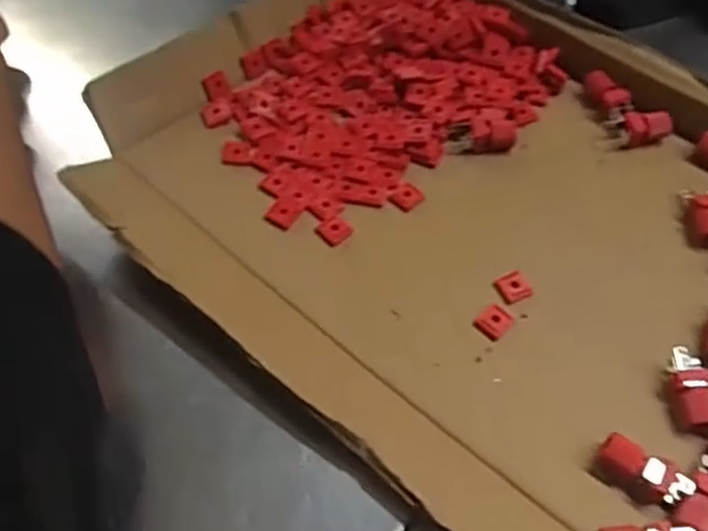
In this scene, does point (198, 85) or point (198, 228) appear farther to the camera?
point (198, 85)

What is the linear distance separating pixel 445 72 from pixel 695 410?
21.4cm

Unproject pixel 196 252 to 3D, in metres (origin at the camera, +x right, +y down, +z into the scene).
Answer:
(-0.070, -0.006, 0.320)

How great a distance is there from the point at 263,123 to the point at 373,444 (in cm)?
17.8

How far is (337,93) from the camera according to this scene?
1.275 ft

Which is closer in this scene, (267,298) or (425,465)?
(425,465)

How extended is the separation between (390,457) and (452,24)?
25.2 centimetres

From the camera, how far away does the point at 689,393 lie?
0.964ft

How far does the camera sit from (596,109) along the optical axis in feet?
1.28

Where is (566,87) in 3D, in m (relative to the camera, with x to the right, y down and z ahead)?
(0.118, -0.099, 0.399)

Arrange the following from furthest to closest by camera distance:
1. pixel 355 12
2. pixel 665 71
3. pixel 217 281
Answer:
pixel 355 12 → pixel 665 71 → pixel 217 281

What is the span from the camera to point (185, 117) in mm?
369

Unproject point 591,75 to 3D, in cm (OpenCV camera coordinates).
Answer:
(13.1, -10.5, 39.6)

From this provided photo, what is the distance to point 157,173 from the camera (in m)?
0.34

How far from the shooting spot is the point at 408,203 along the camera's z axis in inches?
13.88

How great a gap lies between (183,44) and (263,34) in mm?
51

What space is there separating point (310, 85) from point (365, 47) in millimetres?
41

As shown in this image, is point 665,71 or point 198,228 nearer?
point 198,228

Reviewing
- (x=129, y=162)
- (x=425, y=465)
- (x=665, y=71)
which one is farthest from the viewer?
(x=665, y=71)

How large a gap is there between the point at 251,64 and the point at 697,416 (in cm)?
28.0

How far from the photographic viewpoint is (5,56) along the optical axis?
41.7 centimetres

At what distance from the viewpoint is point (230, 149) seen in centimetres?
36.2

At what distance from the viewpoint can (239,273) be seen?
319 millimetres
